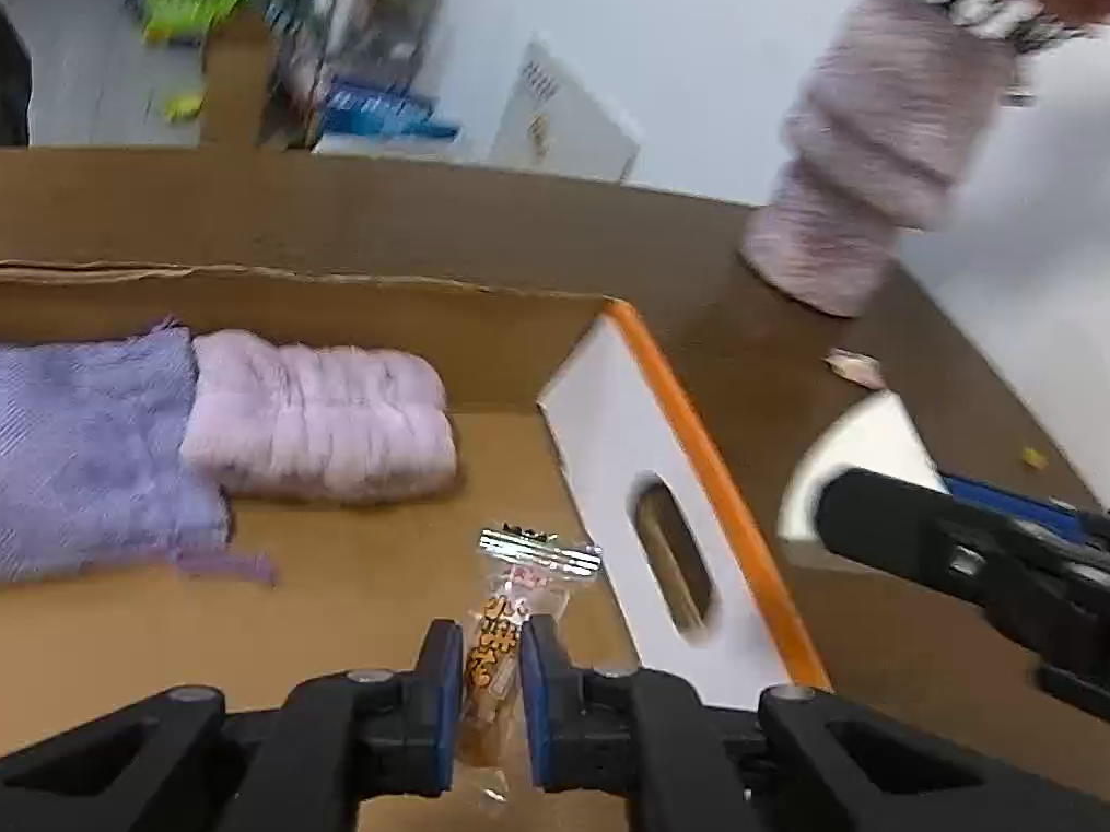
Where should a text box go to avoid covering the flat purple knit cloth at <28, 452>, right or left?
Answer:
right
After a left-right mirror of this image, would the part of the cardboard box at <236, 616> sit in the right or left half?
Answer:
right
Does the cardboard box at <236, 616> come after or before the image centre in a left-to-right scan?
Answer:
before
